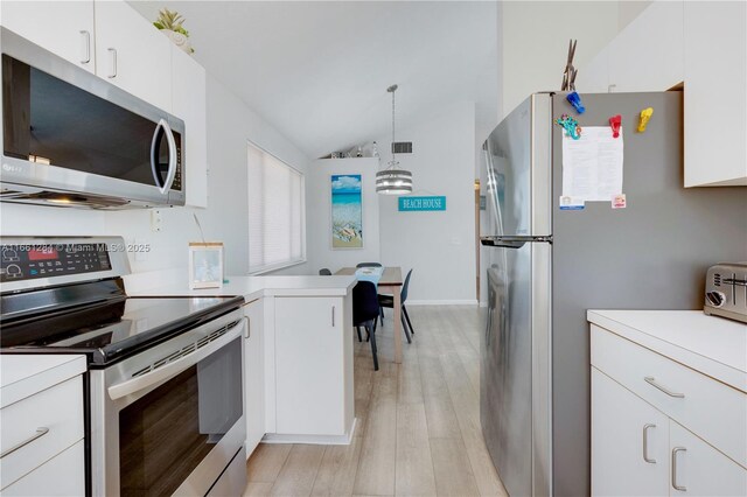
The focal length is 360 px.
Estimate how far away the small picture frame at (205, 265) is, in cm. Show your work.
Endpoints: (205, 242), (205, 288)
Real span: about 25.1 cm
Apparent span = 288 - 242 = 46 px
Distance from the camera = focal length * real span / apparent span = 360 * 25.1 / 46 = 196.4 cm
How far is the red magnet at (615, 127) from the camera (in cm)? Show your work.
Endpoints: (615, 115), (615, 138)
Real span: about 8.7 cm
Apparent span = 138 - 115 = 23 px
Distance from the camera = focal length * real span / apparent span = 360 * 8.7 / 23 = 136.2 cm
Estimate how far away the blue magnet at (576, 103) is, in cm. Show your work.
Endpoints: (570, 92), (580, 114)
Real span: about 9.2 cm
Apparent span = sqrt((580 - 570)^2 + (114 - 92)^2) = 24 px
Distance from the camera = focal length * real span / apparent span = 360 * 9.2 / 24 = 138.0 cm
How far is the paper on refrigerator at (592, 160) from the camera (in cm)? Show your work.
Endpoints: (592, 126), (592, 202)
Real span: about 28.8 cm
Apparent span = 202 - 126 = 76 px
Distance from the camera = focal length * real span / apparent span = 360 * 28.8 / 76 = 136.4 cm
